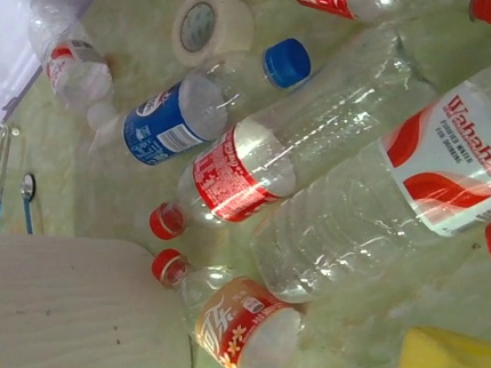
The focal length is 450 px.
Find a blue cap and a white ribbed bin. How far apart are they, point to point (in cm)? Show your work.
Blue cap: pixel (286, 60), depth ~ 30.0 cm
White ribbed bin: pixel (90, 342), depth ~ 31.9 cm
Offset across the image ~ 24.0 cm
Depth offset = 31.9 - 30.0 = 1.9 cm
Total distance = sqrt(offset across the image**2 + depth offset**2) = sqrt(24.0**2 + 1.9**2) = 24.1 cm
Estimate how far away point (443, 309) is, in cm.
25.7
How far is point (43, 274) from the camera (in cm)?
31.5
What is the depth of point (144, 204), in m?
0.473
